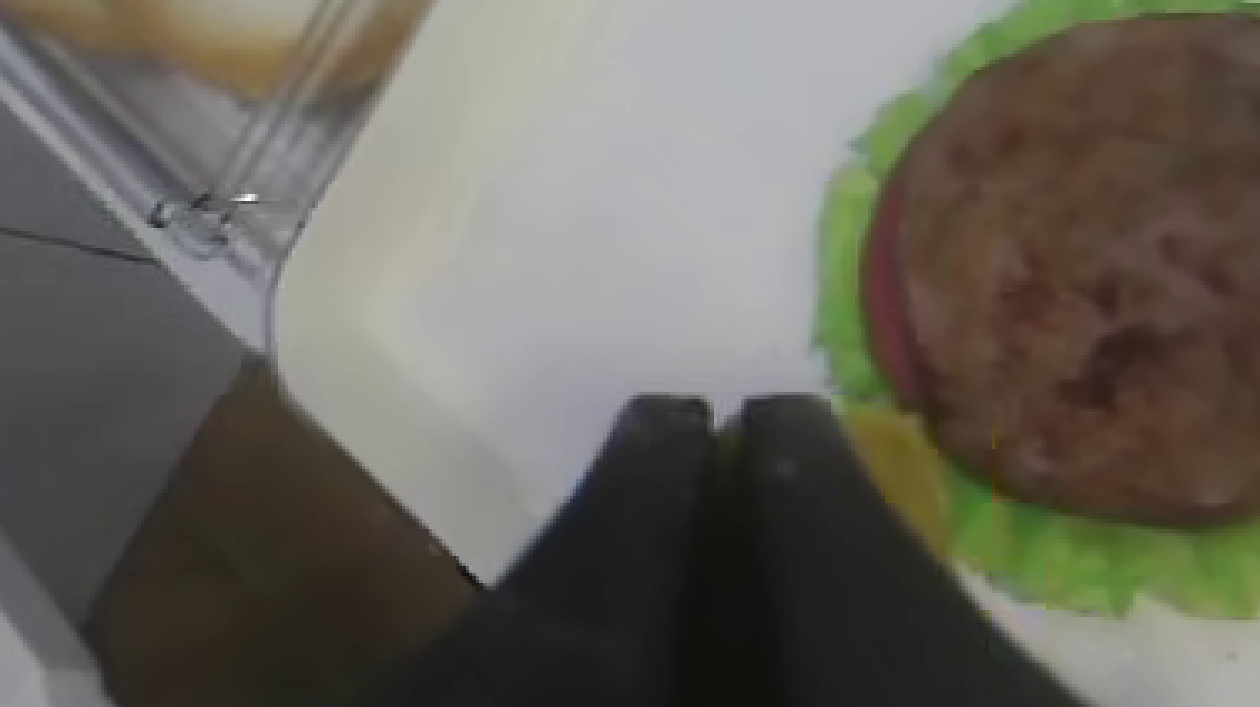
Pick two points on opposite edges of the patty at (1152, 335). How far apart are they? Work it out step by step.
Actual size: about 8.6 cm
Edges: (1152, 18), (1152, 524)
Size in pixels = 524 - 18 = 506 px
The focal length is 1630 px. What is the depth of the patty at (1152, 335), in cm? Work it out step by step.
Depth = focal length * actual size / size in pixels = 1630 * 8.6 / 506 = 27.7 cm
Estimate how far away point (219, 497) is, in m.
1.581
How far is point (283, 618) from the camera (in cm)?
151.1
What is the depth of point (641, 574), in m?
0.089
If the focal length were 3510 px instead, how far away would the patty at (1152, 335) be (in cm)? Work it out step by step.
Depth = focal length * actual size / size in pixels = 3510 * 8.6 / 506 = 59.7 cm
